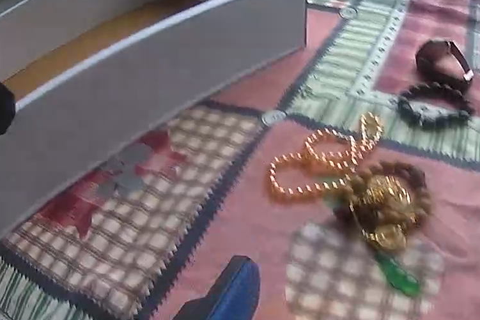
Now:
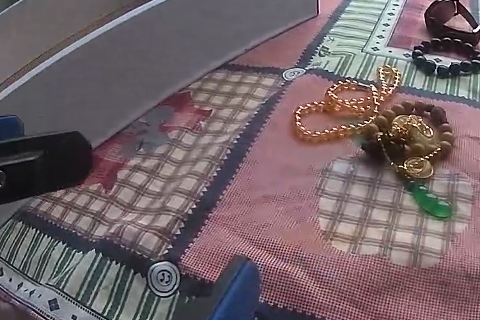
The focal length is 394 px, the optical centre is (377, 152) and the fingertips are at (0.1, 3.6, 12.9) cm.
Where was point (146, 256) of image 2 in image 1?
[116, 315]
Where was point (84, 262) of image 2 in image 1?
[59, 312]
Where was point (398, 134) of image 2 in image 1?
[371, 201]
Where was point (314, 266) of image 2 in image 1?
out of view
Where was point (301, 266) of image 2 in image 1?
out of view
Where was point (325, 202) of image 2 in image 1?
[293, 271]
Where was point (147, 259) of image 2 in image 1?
[118, 318]
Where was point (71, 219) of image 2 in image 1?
[47, 262]
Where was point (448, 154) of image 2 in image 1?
[422, 223]
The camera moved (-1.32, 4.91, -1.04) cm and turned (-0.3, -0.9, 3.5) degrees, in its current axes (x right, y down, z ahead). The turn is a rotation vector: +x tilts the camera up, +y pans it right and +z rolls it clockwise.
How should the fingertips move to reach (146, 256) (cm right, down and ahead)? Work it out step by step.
In image 1: (116, 315)
Lens distortion: too large to triangulate
Estimated depth ~ 21.5 cm
Right of the camera ~ -14.9 cm
Down from the camera ~ 6.7 cm
From the fingertips = (right, down, depth) - fingertips = (-14.9, 6.7, 21.5) - (0.1, 3.6, 12.9) = (-15.0, 3.1, 8.6) cm
Would closing now pinch that exact spot? no
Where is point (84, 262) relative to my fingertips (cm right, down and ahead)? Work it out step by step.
In image 1: (59, 312)
Lens distortion: too large to triangulate
Estimated depth ~ 20.3 cm
Right of the camera ~ -19.8 cm
Down from the camera ~ 7.4 cm
From the fingertips = (right, down, depth) - fingertips = (-19.8, 7.4, 20.3) - (0.1, 3.6, 12.9) = (-19.9, 3.8, 7.4) cm
Would closing now pinch that exact spot? no
